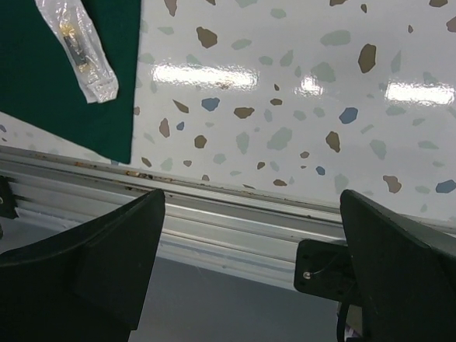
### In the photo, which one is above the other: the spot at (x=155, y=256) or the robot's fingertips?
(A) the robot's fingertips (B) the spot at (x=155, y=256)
A

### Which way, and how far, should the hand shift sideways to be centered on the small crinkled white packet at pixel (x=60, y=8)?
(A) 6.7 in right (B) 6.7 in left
B

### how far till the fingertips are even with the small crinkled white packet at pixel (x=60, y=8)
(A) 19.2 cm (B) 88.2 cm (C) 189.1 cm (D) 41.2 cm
A

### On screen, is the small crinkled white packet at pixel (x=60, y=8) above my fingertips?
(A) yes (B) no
A

